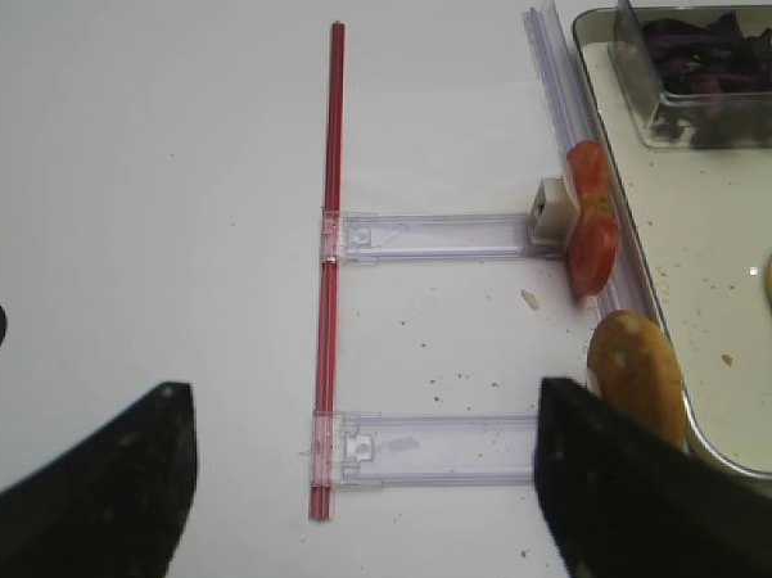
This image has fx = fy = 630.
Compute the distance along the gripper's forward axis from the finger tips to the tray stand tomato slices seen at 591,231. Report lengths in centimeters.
approx. 23.1 cm
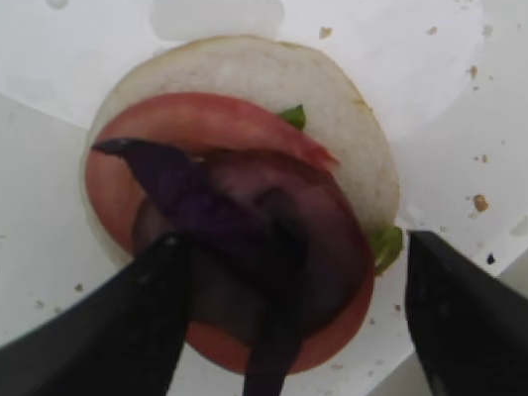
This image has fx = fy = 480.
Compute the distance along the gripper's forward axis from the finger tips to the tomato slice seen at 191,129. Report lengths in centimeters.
approx. 1.9 cm
